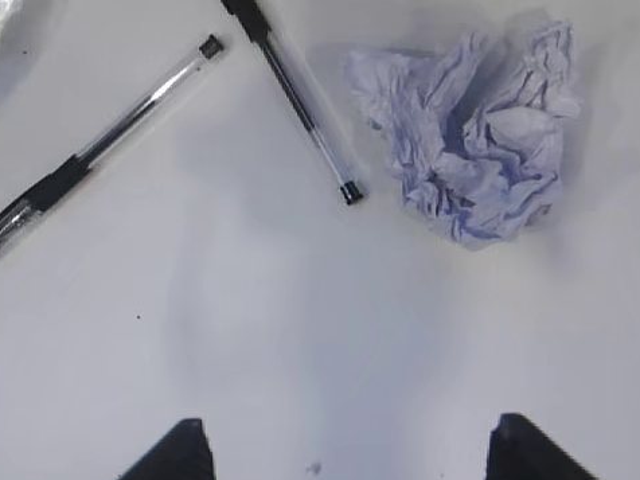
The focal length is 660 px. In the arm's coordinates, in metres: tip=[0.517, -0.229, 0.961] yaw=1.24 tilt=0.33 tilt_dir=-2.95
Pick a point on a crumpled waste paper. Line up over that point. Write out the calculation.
Crumpled waste paper: at (476, 128)
Spot straight below the gripper: (402, 300)
Offset right in the picture ~ 0.028 m
Offset up in the picture ~ 0.071 m
Picture right, in the arm's axes = (cos(yaw), sin(yaw)) = (cos(1.24), sin(1.24)) = (0.325, 0.946)
Picture up, in the arm's axes = (-sin(yaw), cos(yaw)) = (-0.946, 0.325)
Move = offset right * picture right + offset up * picture up = 0.028 * (0.325, 0.946) + 0.071 * (-0.946, 0.325) = (-0.058, 0.050) m
Target = tip + move = (0.517, -0.229) + (-0.058, 0.050) = (0.459, -0.179) m
Length of the move = sqrt((-0.058)**2 + 0.050**2) = 0.077 m
Lined up before the move (within 0.02 m)? 0.077 >= 0.02, so no
